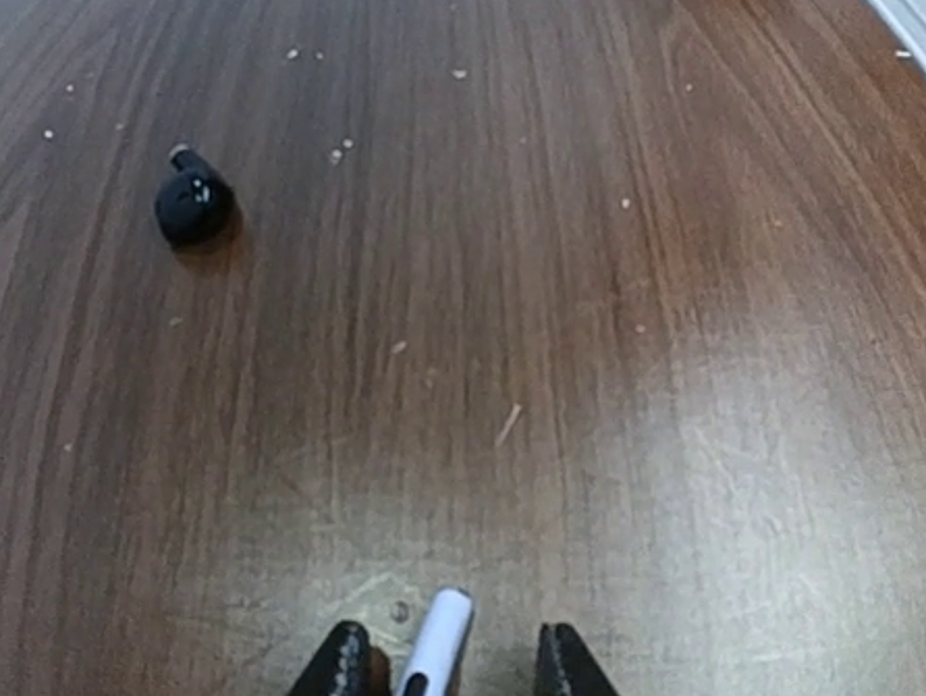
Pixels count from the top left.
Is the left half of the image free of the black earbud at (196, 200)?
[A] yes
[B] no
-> [B] no
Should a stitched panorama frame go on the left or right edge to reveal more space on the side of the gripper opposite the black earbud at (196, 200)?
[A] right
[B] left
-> [A] right
